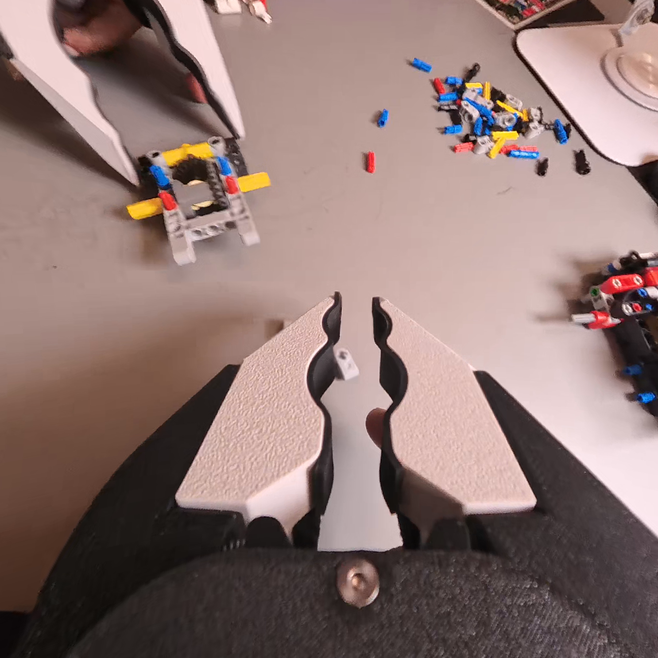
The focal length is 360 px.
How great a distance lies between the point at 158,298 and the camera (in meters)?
0.189

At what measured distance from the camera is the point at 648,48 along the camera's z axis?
13.23 inches

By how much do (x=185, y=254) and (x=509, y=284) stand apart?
0.609ft

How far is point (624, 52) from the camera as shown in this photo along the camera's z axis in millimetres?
322

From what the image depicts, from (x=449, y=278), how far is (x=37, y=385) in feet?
0.698

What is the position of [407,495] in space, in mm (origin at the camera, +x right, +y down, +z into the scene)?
(16, 34, 71)

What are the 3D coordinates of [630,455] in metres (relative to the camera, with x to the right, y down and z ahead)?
(0.165, 0.069, 0.180)

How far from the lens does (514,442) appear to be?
0.233ft

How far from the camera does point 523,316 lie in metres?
0.208

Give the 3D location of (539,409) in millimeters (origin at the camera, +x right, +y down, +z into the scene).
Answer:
(116, 44, 185)

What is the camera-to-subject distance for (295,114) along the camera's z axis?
25.1cm

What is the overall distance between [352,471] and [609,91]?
1.304 feet

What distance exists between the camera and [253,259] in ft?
0.668

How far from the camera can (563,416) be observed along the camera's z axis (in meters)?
0.186

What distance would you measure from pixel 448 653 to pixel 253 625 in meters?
0.024

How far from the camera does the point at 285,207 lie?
22.0 cm

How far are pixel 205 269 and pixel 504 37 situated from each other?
35.3cm

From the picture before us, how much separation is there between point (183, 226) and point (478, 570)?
184 millimetres
